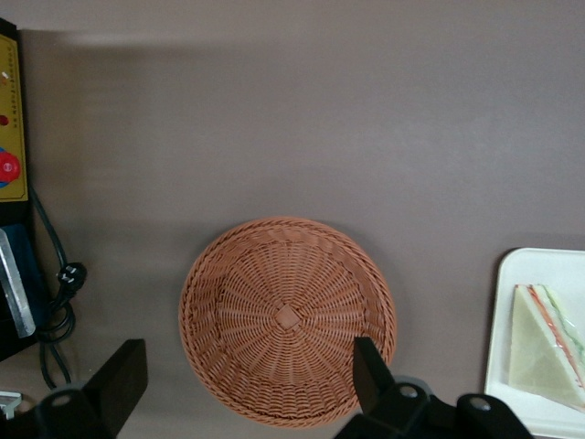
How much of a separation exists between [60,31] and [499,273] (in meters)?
0.715

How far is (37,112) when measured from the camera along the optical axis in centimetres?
53.7

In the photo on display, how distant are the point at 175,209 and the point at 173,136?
0.107 metres

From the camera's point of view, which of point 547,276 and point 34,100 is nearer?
point 547,276

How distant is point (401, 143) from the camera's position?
0.479 metres

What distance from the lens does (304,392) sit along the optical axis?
512 millimetres

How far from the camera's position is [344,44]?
1.553 feet

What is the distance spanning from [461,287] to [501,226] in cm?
9.9

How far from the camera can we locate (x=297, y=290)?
509 millimetres

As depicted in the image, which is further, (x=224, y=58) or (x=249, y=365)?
(x=249, y=365)

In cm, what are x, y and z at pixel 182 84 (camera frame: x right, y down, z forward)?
(-16.1, -20.0, 50.6)

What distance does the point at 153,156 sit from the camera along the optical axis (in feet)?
1.718

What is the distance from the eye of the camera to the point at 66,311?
56.6cm

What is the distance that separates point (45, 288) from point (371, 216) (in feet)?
1.726

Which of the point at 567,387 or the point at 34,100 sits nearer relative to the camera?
the point at 567,387

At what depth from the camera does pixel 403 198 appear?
487 mm

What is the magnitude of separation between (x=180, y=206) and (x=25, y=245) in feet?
0.787

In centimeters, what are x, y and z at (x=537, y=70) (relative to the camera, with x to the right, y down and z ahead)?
(30.9, -19.5, 44.9)

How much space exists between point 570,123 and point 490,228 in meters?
0.162

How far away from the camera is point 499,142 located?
0.465 metres

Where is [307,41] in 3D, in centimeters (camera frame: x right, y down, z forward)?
(1.7, -24.7, 47.9)
